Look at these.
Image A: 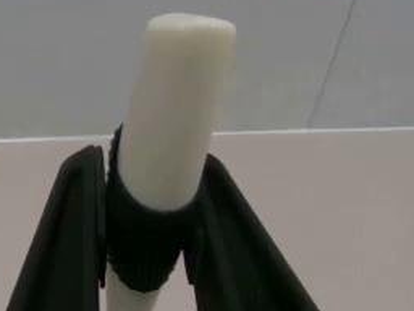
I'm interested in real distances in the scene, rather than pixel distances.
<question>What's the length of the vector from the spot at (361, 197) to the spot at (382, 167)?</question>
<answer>2.3 inches</answer>
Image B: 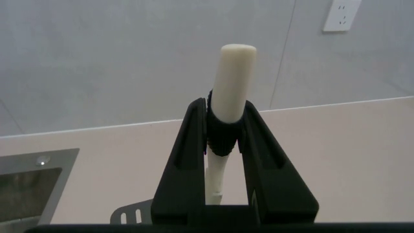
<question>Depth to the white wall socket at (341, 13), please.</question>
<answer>19.5 inches</answer>
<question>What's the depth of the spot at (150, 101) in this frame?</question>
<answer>21.7 inches</answer>
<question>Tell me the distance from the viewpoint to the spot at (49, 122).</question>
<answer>21.0 inches</answer>
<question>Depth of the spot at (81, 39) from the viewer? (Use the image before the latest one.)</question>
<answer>19.3 inches</answer>
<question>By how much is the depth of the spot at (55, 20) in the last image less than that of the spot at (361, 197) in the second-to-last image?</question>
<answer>5.6 inches</answer>
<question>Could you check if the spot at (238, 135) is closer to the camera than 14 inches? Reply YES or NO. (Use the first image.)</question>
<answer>NO</answer>
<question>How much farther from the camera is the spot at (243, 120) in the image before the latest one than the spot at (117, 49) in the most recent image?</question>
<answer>5.2 inches</answer>
